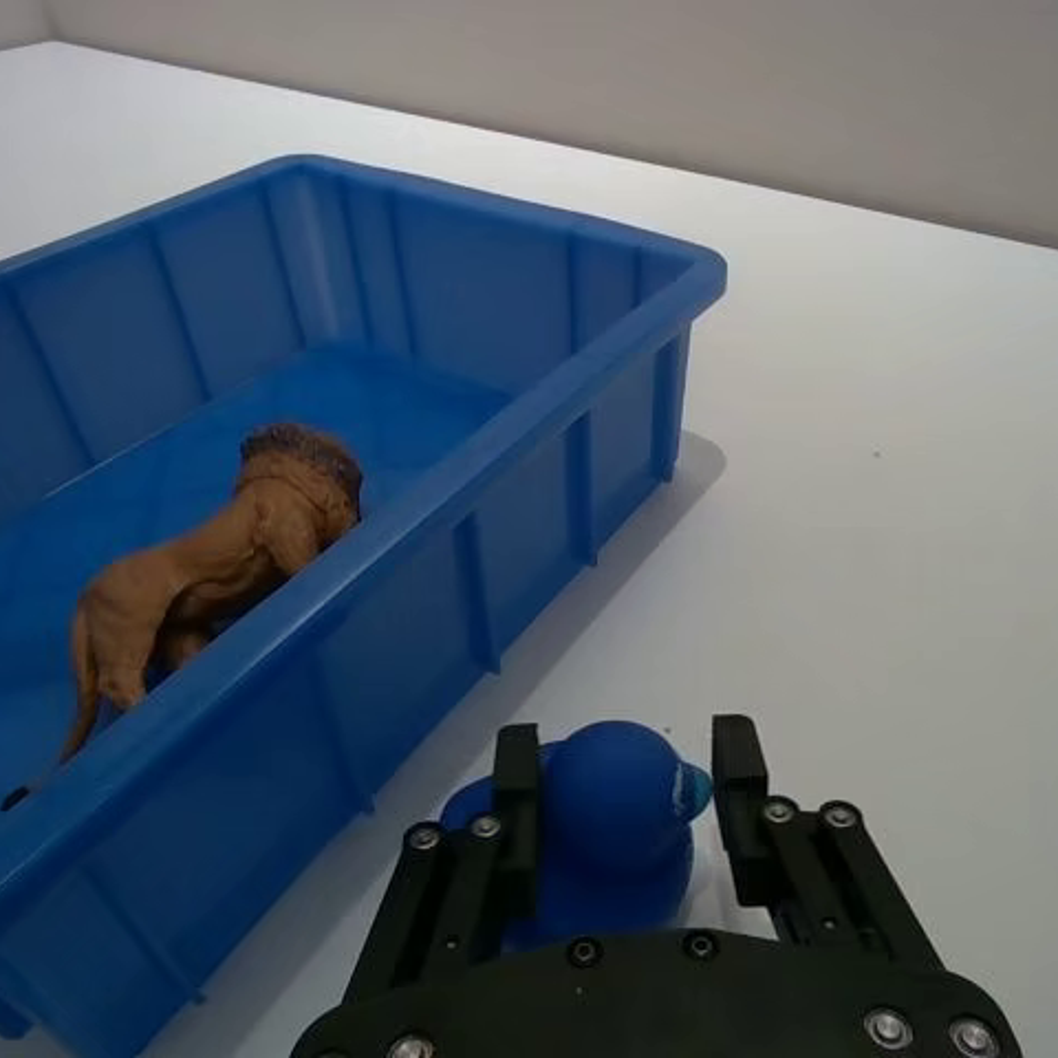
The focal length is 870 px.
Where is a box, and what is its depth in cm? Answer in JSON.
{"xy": [543, 508], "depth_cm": 22.4}
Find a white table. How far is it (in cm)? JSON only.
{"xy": [1048, 488], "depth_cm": 29.4}
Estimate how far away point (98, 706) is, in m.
0.204
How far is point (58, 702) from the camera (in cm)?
21.9
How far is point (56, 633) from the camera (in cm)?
23.5
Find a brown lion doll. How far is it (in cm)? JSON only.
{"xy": [212, 574], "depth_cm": 21.6}
